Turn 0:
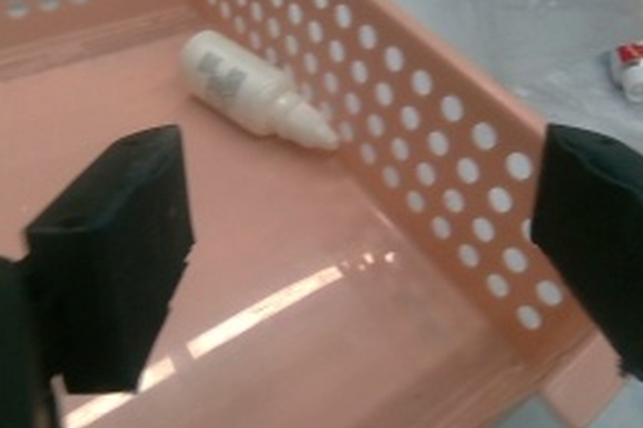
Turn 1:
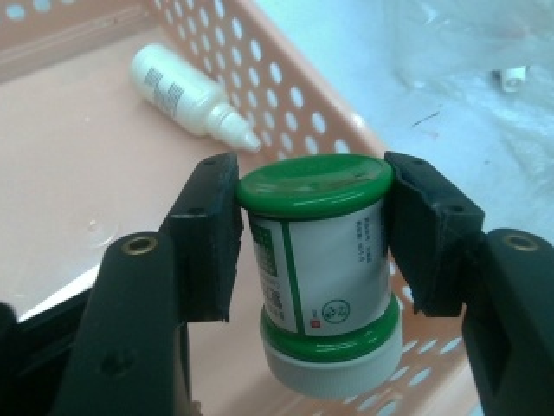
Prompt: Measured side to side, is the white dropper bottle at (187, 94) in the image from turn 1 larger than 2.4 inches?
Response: no

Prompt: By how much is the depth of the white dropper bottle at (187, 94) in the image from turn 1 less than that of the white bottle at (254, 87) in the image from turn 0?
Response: 1.7 inches

